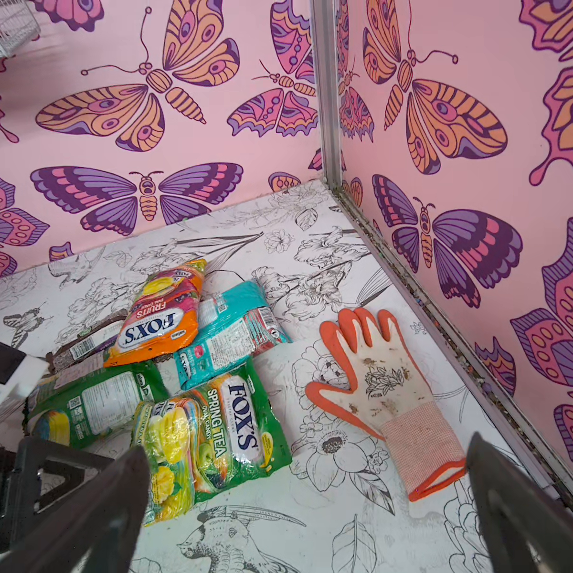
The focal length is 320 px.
On screen, relative to the green packet @ (212, 438), is the bag @ (161, 323) up or down?
1) down
2) up

2)

Toward which side of the photo does the teal packet @ (240, 329) have to be moved to sit in line with the gripper?
1) right
2) left

1)

Hey, the gripper's getting a bit close to the green packet @ (212, 438) — which way should it scoot sideways to line up?
1) right
2) left

2)

Is the claw currently positioned right of the bag @ (161, 323)?
1) No
2) Yes

2)

To head to the teal packet @ (240, 329), should the green packet @ (212, 438) move down or up in the image?
1) up
2) down

1)

